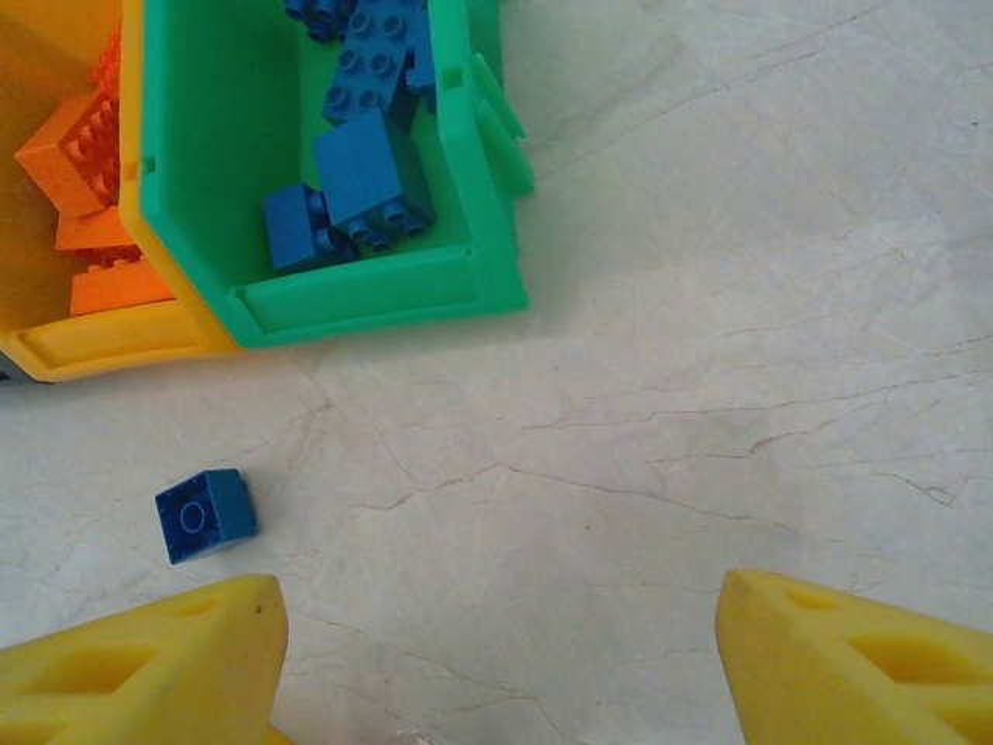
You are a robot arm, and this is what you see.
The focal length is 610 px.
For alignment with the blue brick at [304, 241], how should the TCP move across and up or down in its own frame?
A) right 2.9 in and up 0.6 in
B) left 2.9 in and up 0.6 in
B) left 2.9 in and up 0.6 in
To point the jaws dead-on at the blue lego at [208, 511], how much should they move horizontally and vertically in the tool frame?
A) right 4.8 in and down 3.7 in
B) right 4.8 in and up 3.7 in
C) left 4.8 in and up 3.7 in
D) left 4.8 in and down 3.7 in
D) left 4.8 in and down 3.7 in
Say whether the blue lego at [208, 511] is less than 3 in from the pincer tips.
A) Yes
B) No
B) No
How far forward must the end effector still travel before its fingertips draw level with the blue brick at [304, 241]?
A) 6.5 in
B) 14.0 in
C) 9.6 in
A) 6.5 in
